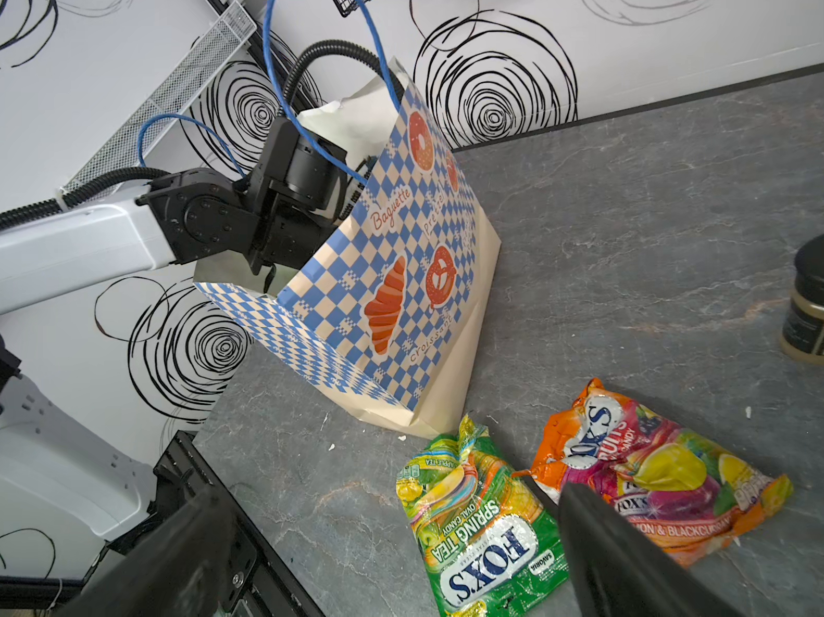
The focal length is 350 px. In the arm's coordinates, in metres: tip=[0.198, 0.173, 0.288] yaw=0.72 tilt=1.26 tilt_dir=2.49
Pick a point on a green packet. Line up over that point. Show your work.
Green packet: pixel (483, 524)
Where the gripper would land: (584, 588)
Error right in the image ~ -0.064 m
Error up in the image ~ 0.044 m
Image right, in the arm's axes = (cos(yaw), sin(yaw)) = (cos(0.72), sin(0.72)) = (0.752, 0.659)
Image up, in the arm's axes = (-sin(yaw), cos(yaw)) = (-0.659, 0.752)
Move = error right * image right + error up * image up = -0.064 * (0.752, 0.659) + 0.044 * (-0.659, 0.752) = (-0.077, -0.009) m
New position = tip + move = (0.198, 0.173) + (-0.077, -0.009) = (0.121, 0.164) m
Length of the move = sqrt((-0.077)**2 + (-0.009)**2) = 0.078 m
Lined up already (within 0.02 m)? 0.078 >= 0.02, so no
